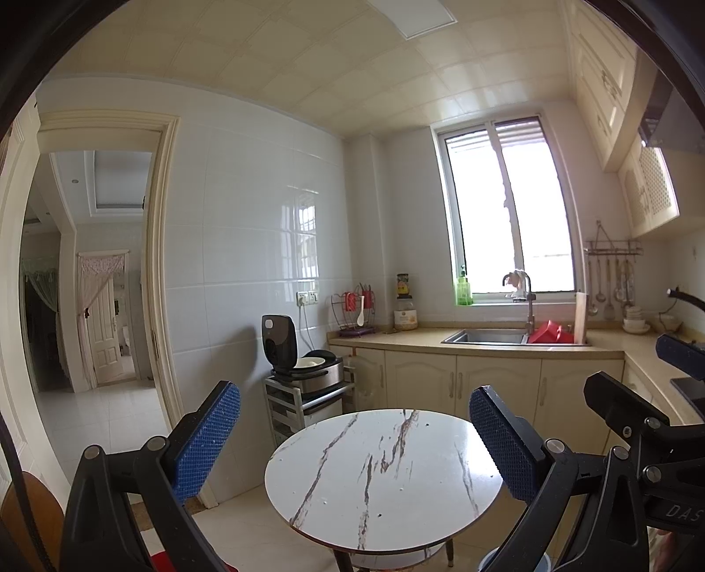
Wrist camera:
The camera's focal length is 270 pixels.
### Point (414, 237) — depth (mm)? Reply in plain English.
The camera sees point (414, 237) at a depth of 1917 mm.

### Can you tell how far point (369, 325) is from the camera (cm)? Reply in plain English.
The depth of point (369, 325) is 196.1 cm.

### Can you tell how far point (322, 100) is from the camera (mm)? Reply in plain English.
Relative to the camera, point (322, 100) sits at a depth of 1374 mm.

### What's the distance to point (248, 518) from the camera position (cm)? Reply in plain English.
From the viewpoint of this photo, point (248, 518) is 101.7 cm away.

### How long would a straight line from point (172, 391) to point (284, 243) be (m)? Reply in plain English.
A straight line from point (172, 391) to point (284, 243) would be 1.029 m long.

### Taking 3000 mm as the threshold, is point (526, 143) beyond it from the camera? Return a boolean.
False

